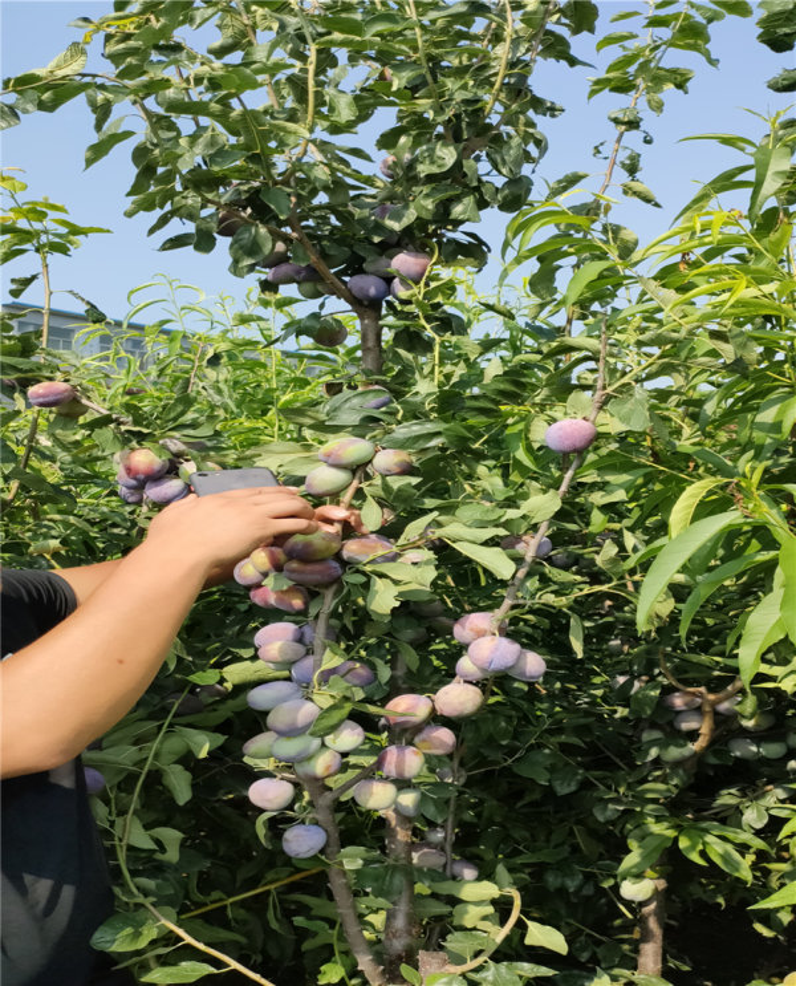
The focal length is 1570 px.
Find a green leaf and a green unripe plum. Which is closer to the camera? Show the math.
Green leaf: pixel (678, 560), depth ~ 135.3 cm
Green unripe plum: pixel (346, 451), depth ~ 159.7 cm
Comparison: 135.3 < 159.7
Closer to the camera: green leaf
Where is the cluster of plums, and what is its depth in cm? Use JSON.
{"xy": [151, 477], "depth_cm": 177.4}
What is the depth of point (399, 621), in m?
1.732
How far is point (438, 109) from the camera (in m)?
1.810
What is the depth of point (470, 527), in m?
1.592
